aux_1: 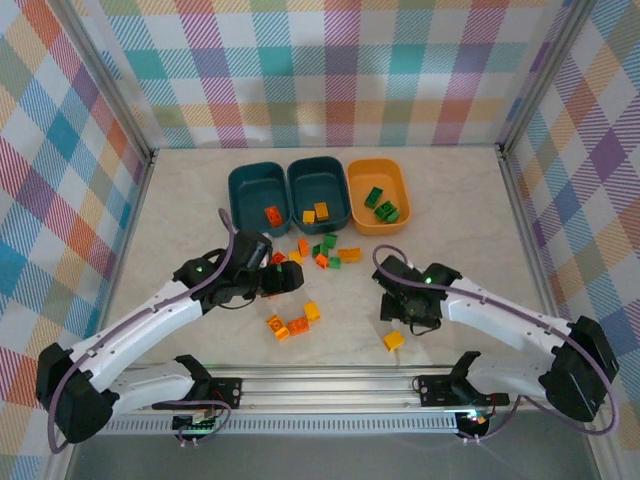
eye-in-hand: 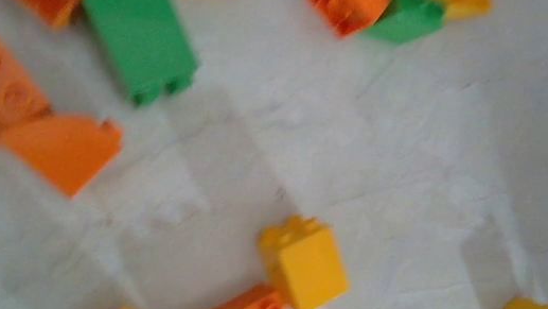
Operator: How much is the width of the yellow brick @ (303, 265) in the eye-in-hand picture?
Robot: About 40 millimeters
